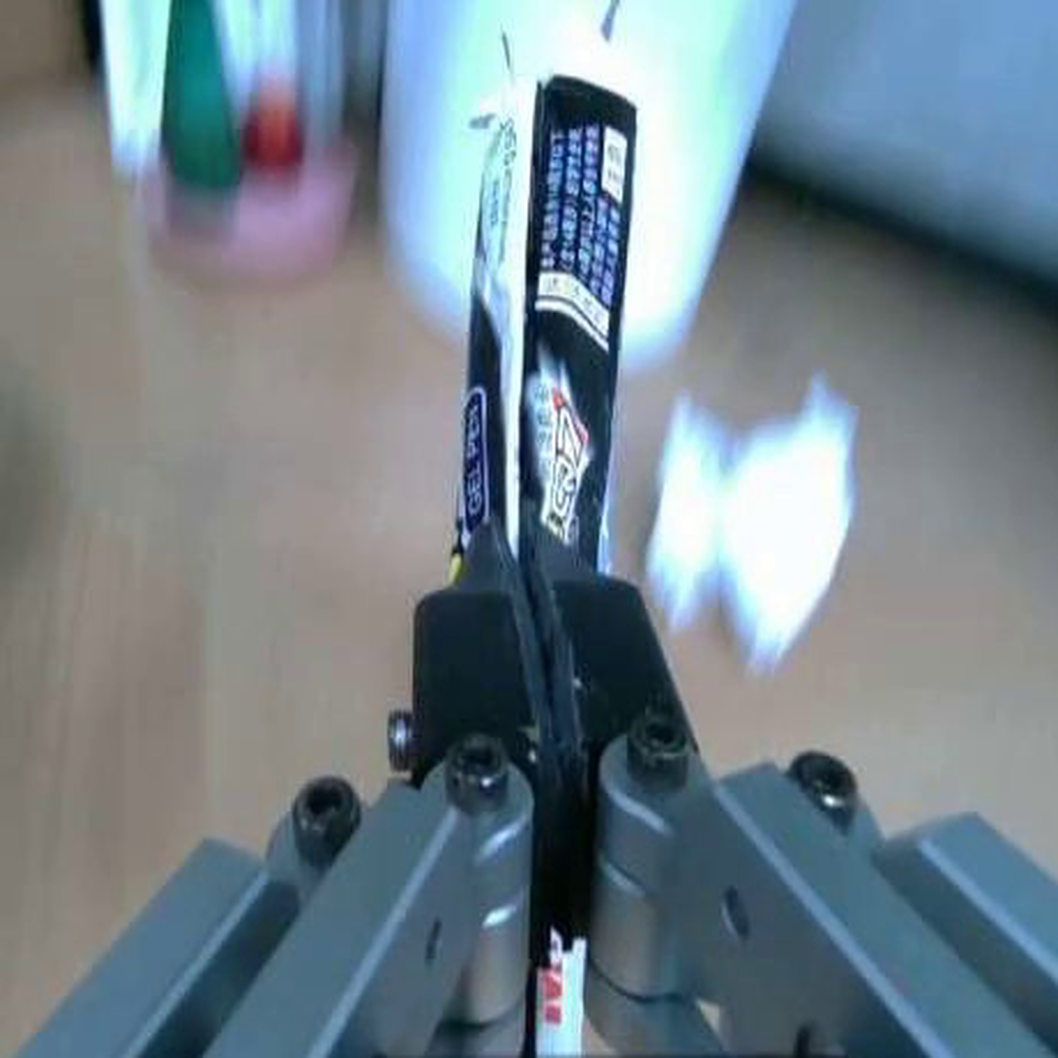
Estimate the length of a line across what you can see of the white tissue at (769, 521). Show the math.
True size: about 12.2 cm
Opposite edges: (659, 505), (844, 532)
Size in pixels = sqrt((844 - 659)^2 + (532 - 505)^2) = 187 px
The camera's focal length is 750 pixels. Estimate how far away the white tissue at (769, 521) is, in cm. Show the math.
Depth = focal length * true size / size in pixels = 750 * 12.2 / 187 = 48.9 cm
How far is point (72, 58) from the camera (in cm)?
87.5
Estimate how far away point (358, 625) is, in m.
0.470
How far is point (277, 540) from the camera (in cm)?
50.5
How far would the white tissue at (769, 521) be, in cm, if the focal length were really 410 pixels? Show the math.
Depth = focal length * true size / size in pixels = 410 * 12.2 / 187 = 26.7 cm
